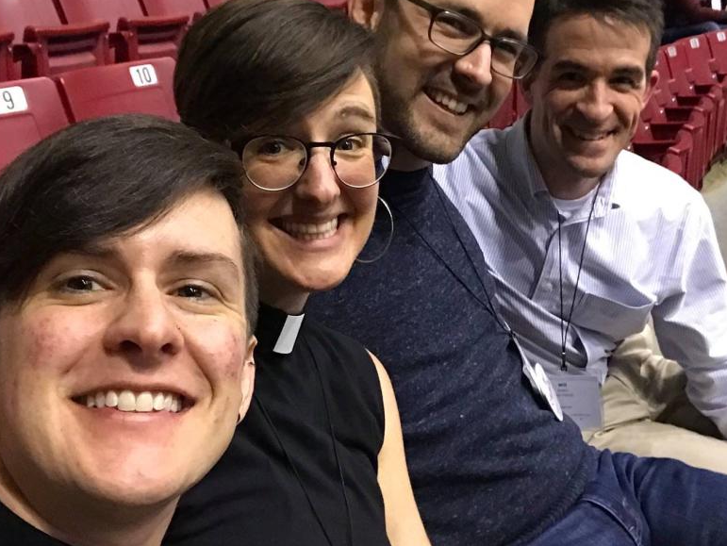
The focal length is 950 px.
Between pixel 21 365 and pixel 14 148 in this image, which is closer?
pixel 21 365

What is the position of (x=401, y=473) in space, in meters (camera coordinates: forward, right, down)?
(0.93, 0.04, 0.20)

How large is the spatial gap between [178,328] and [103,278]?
6 cm

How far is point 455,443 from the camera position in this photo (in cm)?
106

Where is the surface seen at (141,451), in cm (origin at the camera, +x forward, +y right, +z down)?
(57, -13, 11)

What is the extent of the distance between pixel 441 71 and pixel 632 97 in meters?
0.43

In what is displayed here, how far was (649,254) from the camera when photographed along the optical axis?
144cm

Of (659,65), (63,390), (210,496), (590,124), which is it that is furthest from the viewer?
(659,65)

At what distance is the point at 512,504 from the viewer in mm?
1087

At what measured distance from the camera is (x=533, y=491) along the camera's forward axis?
3.64ft

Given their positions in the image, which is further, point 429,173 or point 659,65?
point 659,65

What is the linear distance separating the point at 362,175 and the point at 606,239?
654 millimetres

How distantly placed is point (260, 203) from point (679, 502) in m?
0.72

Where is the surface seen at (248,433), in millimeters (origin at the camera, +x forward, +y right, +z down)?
(808, -98, 136)

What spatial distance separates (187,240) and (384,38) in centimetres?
66

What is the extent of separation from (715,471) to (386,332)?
55 cm

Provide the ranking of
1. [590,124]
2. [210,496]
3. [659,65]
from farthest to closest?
1. [659,65]
2. [590,124]
3. [210,496]

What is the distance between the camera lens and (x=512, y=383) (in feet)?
3.77

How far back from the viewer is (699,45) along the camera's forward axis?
468 centimetres

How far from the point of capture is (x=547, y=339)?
142 centimetres

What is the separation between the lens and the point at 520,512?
3.58ft

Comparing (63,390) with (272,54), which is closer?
(63,390)

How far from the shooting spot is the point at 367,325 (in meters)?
1.05
